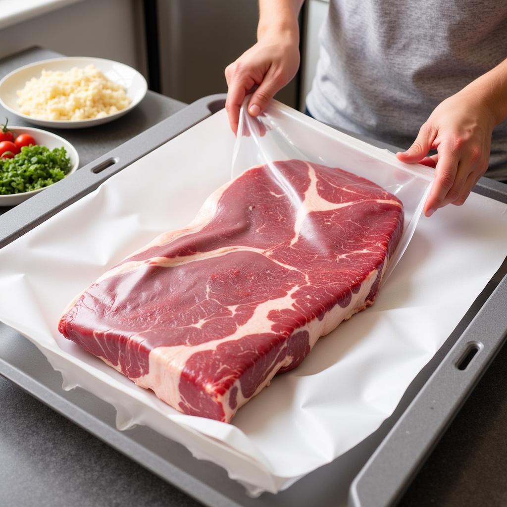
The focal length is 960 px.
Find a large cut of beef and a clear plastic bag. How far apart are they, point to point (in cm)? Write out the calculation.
Large cut of beef: at (240, 287), depth ≈ 103.7 cm
Clear plastic bag: at (324, 151), depth ≈ 125.0 cm
Gap in the image plane ≈ 20.0 cm
Depth gap = 125.0 - 103.7 = 21.3 cm
Total distance = √(gap in the image plane² + depth gap²) = √(20.0² + 21.3²) = 29.2 cm
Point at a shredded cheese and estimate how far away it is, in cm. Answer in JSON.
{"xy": [72, 95], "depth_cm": 137.7}
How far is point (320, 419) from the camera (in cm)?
94.5
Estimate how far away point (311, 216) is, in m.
1.142
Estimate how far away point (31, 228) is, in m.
1.126
